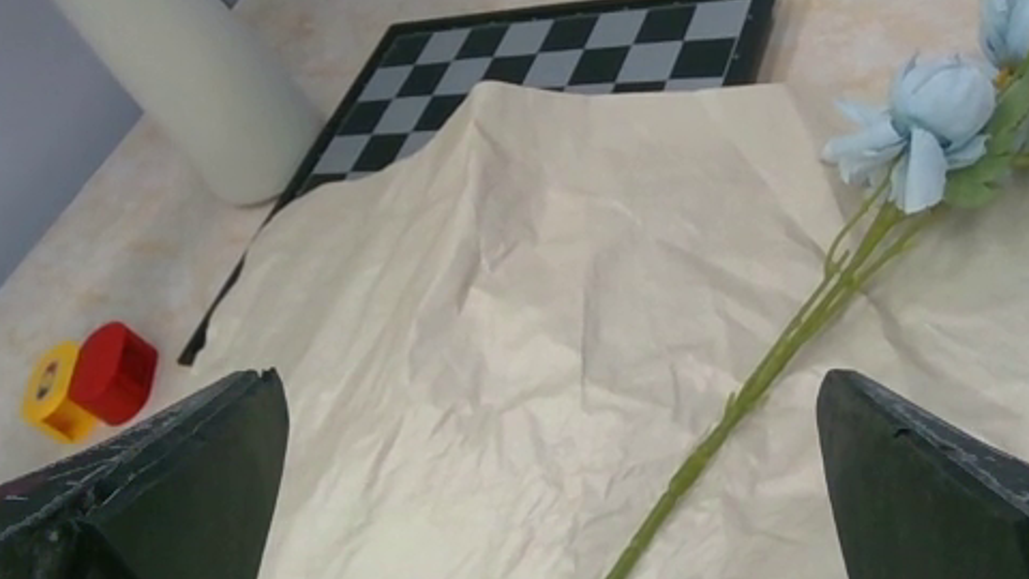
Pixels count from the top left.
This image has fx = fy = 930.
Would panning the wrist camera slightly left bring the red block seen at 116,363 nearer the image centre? Yes.
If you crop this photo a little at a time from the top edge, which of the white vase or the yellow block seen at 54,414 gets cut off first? The white vase.
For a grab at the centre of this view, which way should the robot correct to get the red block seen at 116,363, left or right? Left.
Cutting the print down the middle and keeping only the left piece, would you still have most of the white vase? Yes.
